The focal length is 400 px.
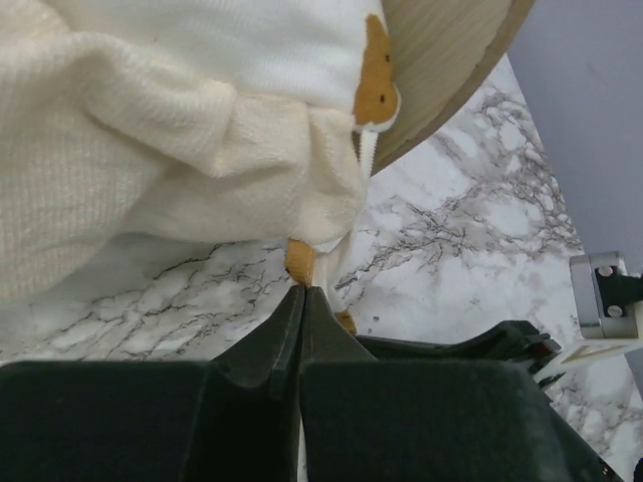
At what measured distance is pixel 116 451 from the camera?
29mm

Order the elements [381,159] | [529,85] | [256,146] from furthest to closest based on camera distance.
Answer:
[529,85] → [381,159] → [256,146]

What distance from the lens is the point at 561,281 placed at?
0.469 m

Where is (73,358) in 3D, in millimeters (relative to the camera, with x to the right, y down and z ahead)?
(-132, 59, 204)

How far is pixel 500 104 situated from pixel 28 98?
1.769ft

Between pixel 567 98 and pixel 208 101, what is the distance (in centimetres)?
58.2

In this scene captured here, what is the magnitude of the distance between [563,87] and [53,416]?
658 mm

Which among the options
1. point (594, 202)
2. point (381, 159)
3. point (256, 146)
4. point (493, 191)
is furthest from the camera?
point (594, 202)

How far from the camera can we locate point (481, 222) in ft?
1.375

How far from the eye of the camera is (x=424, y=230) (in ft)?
1.213

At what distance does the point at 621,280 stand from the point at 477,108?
357 mm

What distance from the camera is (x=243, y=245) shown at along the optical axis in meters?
0.272

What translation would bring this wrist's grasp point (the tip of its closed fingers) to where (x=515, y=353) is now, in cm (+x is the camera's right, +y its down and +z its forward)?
(10.2, 3.5, 4.6)

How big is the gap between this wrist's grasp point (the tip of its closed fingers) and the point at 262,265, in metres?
0.131

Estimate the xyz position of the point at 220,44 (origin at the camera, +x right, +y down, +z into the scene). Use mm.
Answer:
(-30, -58, 112)

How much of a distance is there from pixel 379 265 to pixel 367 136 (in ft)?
0.604

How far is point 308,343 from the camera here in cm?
9.0

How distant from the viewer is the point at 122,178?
0.115 metres

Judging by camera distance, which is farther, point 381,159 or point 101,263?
point 101,263

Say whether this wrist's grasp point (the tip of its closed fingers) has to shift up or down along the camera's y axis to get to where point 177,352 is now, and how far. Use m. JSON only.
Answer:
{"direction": "down", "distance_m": 0.044}

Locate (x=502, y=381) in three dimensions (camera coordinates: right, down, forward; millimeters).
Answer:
(15, 11, 32)

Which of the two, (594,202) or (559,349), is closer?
(559,349)

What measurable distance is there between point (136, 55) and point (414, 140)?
0.404 feet

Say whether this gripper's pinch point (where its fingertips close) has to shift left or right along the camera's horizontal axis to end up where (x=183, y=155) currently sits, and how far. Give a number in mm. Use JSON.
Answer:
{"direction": "left", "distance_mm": 34}

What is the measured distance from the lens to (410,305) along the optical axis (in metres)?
0.335

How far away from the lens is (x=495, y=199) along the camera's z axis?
1.457 feet
